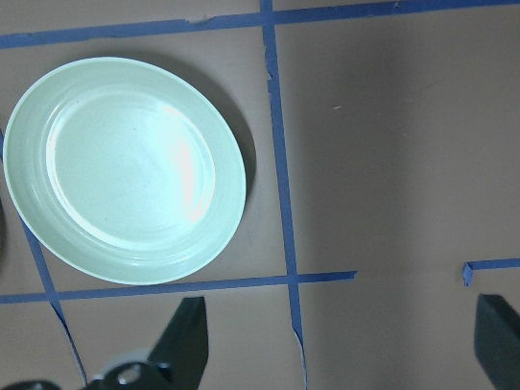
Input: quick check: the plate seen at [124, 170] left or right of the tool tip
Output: left
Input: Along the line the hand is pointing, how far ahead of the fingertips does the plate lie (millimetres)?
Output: 229
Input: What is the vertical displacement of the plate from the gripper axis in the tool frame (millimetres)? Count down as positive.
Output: -14
